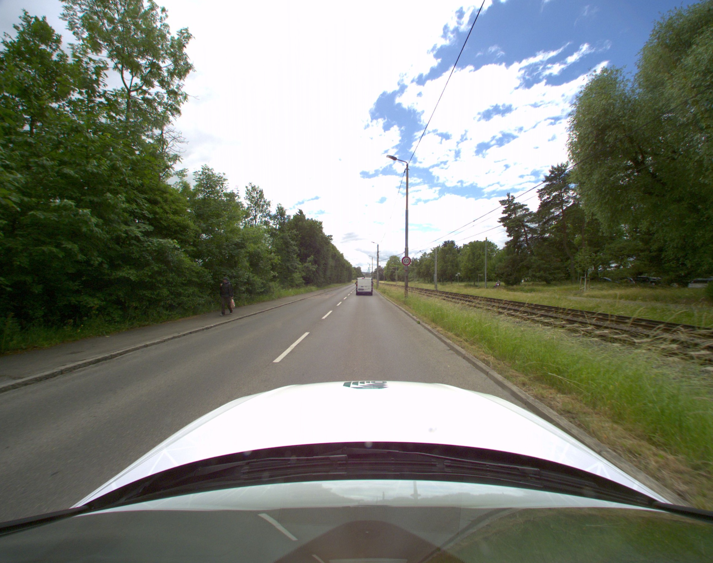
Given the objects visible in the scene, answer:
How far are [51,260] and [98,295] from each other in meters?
2.23

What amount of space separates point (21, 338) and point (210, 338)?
11.7 ft

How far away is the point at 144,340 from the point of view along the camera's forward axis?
6912 millimetres

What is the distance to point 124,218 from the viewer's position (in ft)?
26.8

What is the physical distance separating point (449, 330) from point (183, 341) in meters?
7.47

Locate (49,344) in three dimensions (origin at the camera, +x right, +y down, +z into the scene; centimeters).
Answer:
(-702, 144, 601)

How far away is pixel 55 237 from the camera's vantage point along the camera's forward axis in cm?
641

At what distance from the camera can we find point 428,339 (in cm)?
707

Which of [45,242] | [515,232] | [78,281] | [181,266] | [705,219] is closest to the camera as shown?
[45,242]

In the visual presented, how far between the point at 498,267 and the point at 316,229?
29546 millimetres

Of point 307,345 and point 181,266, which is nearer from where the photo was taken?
point 307,345

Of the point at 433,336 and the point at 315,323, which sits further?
the point at 315,323

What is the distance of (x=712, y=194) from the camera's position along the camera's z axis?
46.0ft

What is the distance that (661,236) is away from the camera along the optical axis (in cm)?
1869

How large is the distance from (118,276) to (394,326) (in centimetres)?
848

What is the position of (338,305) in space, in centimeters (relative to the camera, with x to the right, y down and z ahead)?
(-145, 161, 1701)

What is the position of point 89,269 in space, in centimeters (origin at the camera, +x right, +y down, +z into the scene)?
(-751, -28, 736)

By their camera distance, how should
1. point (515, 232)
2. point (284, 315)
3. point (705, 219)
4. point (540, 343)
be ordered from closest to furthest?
point (540, 343)
point (284, 315)
point (705, 219)
point (515, 232)

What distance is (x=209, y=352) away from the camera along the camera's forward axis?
231 inches

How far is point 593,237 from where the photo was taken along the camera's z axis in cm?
3878

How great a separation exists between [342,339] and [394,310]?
733 centimetres

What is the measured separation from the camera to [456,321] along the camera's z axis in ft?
25.2

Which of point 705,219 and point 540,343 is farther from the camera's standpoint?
point 705,219
